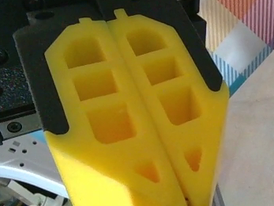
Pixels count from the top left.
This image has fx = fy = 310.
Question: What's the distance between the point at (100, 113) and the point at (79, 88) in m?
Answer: 0.011 m

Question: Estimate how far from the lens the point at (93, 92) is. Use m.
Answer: 0.088 m

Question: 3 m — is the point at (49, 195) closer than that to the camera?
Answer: yes

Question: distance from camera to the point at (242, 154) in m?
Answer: 0.517 m

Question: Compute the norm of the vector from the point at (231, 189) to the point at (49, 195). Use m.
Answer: 1.099 m

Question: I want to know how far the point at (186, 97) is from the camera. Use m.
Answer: 0.087 m

